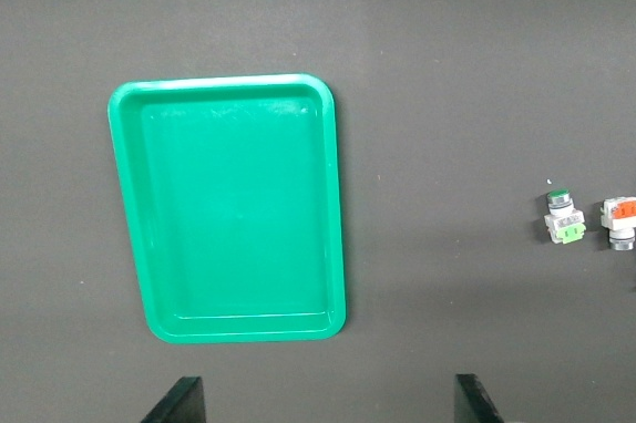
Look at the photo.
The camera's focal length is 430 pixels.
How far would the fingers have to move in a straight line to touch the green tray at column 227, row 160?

Approx. 43.3cm.

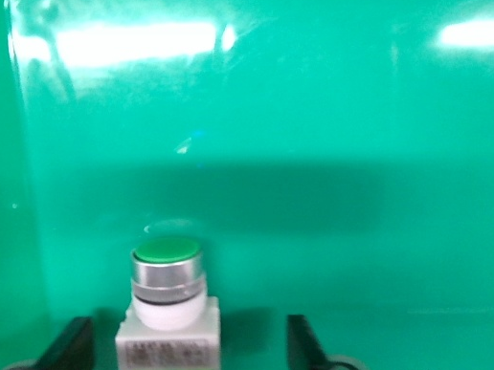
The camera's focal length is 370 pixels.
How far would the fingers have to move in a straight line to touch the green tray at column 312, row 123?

Approx. 10.7cm.

